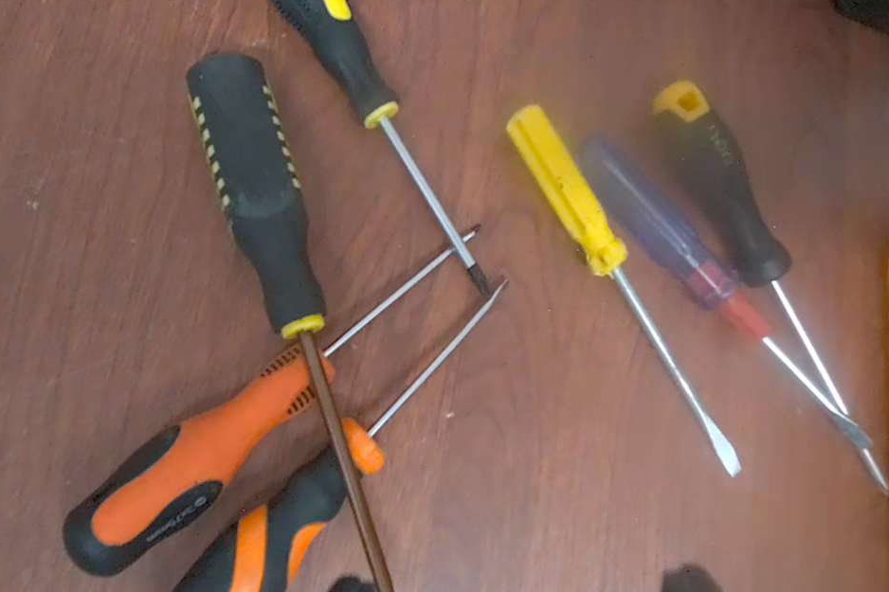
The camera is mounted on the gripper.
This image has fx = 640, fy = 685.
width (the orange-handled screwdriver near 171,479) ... 2.4 centimetres
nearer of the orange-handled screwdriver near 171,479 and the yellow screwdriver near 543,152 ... the orange-handled screwdriver
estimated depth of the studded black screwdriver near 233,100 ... 21.0 centimetres
